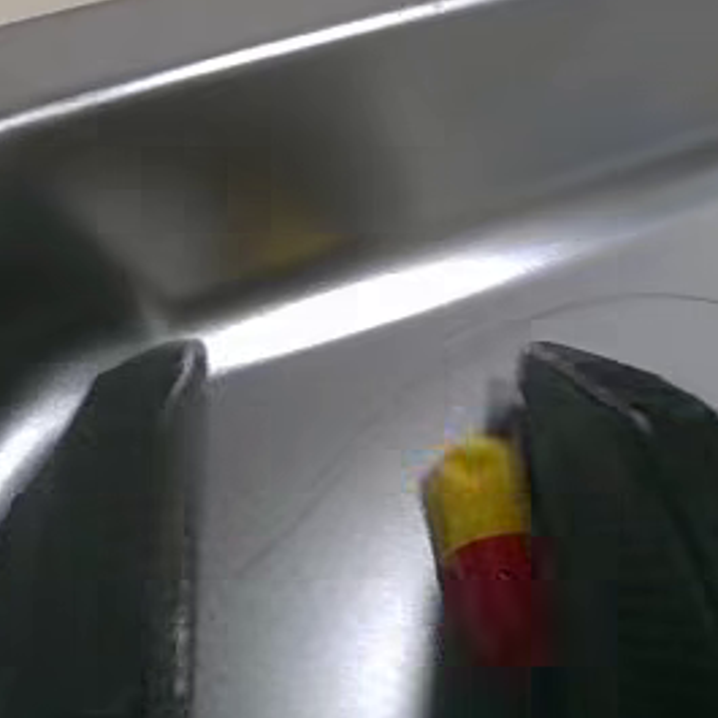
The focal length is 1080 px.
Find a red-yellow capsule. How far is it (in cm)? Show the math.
Location: (472, 494)
Edges: (467, 439), (501, 664)
Span in pixels = sqrt((501 - 467)^2 + (664 - 439)^2) = 228 px
True span ≈ 2.0 cm
Distance = focal length * true span / span in pixels = 1080 * 2.0 / 228 = 9.5 cm
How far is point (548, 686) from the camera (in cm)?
9.1
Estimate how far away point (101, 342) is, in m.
0.101
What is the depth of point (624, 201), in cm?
11.5
